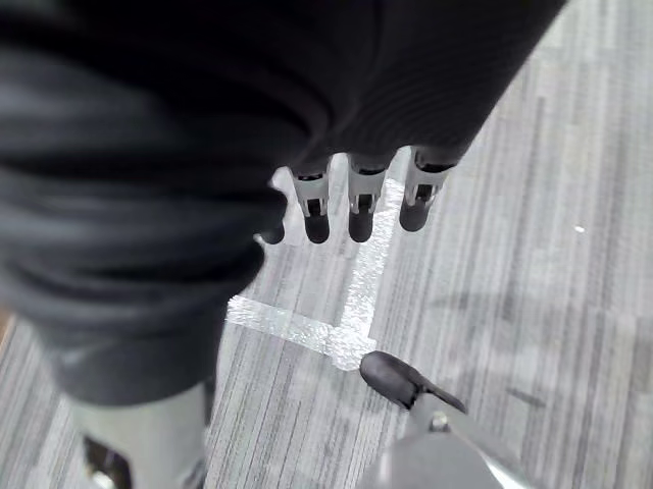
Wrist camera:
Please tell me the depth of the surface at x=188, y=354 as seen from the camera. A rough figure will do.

Around 92 mm.

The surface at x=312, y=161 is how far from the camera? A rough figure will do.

The depth is 105 mm.

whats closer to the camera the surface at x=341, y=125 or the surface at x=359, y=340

The surface at x=341, y=125 is closest.

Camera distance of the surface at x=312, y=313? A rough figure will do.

Looks like 624 mm.

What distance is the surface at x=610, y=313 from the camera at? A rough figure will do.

Maybe 500 mm.

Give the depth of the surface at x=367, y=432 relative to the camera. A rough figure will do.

The surface at x=367, y=432 sits about 561 mm away.

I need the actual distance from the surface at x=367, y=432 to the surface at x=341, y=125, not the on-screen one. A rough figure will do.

I'd say 592 mm.

